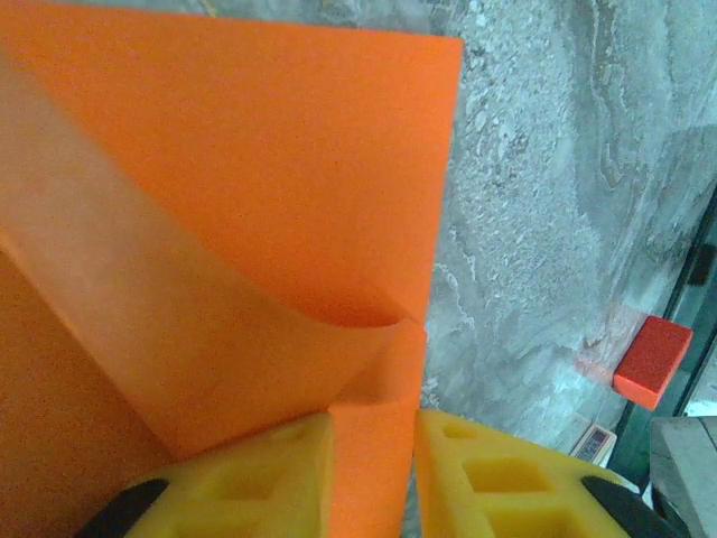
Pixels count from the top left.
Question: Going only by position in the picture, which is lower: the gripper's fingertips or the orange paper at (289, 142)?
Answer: the gripper's fingertips

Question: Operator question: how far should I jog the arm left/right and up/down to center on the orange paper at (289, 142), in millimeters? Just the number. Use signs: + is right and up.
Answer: (-12, 61)

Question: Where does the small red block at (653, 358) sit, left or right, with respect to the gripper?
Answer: right

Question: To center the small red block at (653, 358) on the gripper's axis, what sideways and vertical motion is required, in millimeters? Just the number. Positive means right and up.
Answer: (207, -123)

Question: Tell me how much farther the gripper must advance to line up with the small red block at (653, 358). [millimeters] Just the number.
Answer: 191

